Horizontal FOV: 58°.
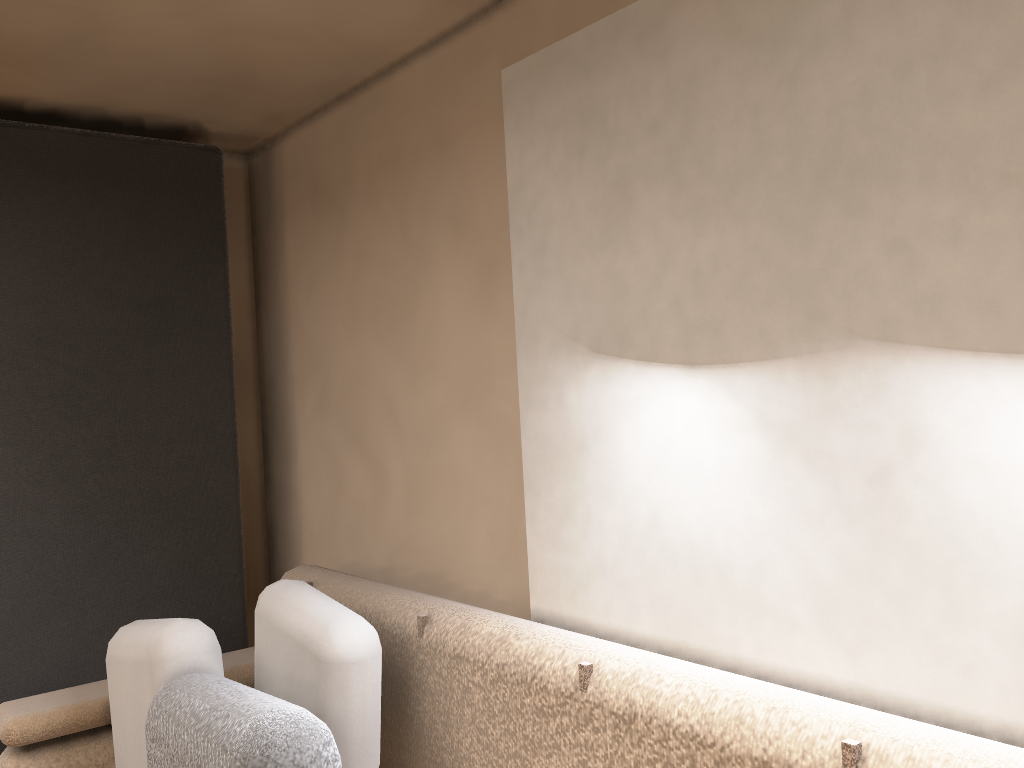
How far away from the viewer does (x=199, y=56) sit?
2.86 metres

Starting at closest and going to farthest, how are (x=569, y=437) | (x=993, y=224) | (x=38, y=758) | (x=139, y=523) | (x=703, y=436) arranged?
(x=993, y=224) → (x=703, y=436) → (x=569, y=437) → (x=38, y=758) → (x=139, y=523)

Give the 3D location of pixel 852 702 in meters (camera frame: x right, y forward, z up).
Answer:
(0.617, 1.670, -0.577)

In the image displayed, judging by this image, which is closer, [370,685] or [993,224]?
[993,224]

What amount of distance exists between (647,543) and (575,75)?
1.10m

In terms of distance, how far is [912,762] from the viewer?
1.41 meters

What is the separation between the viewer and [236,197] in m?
3.98

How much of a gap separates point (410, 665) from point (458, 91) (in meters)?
1.66

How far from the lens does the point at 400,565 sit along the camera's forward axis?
3124 mm

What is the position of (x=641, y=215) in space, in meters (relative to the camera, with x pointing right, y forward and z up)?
(0.286, 2.034, 0.372)

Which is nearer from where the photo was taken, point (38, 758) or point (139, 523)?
point (38, 758)

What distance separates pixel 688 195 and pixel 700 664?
0.99 metres

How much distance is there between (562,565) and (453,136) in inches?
52.34

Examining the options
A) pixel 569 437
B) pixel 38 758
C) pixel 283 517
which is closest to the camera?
pixel 569 437

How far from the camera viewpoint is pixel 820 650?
1.72 metres

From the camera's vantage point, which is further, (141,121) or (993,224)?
(141,121)

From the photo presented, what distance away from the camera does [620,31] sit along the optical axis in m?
2.06

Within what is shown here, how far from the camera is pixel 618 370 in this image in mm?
2109

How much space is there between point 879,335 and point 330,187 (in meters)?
2.33

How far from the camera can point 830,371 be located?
1679 millimetres

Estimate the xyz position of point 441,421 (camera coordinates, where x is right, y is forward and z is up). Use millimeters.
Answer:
(-221, 2892, -118)

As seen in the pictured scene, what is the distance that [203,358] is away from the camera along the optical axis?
3459 mm

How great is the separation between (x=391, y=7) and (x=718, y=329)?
4.578 feet
